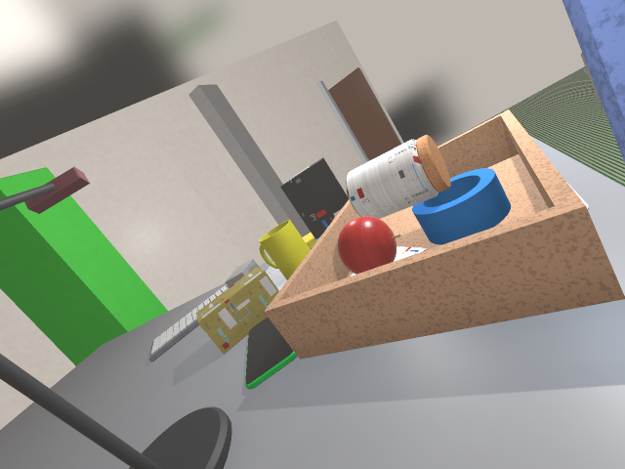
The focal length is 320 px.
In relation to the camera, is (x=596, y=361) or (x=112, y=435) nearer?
(x=596, y=361)

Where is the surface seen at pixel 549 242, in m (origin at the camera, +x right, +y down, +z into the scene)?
(0.160, 0.006, 0.214)

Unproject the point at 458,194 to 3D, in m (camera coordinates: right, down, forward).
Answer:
(0.210, -0.057, 0.457)

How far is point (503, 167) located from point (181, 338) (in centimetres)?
75.7

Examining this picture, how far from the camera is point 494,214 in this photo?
377mm

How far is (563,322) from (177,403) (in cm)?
49.2

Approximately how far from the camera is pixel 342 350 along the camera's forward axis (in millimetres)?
344

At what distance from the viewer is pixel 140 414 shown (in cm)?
51.5

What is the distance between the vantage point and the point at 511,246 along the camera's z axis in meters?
0.225

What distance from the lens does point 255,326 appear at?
528 mm

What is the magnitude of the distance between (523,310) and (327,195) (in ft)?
1.443

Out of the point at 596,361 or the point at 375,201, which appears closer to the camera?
the point at 596,361

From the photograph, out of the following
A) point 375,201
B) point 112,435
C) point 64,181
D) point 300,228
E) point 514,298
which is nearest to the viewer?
point 514,298

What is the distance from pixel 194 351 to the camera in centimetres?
62.8

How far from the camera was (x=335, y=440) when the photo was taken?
0.251 m

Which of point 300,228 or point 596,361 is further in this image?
point 300,228

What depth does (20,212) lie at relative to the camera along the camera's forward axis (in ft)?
4.312

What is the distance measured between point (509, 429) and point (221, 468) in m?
0.245

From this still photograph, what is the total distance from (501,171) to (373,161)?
0.226 m

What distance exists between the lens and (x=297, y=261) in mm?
643

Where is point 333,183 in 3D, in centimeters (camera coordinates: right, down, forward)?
(4.2, -10.2, 63.4)

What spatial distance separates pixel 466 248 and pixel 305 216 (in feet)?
1.436

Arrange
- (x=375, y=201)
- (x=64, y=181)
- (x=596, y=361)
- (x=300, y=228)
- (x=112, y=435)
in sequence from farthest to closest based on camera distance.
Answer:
(x=300, y=228) → (x=64, y=181) → (x=375, y=201) → (x=112, y=435) → (x=596, y=361)
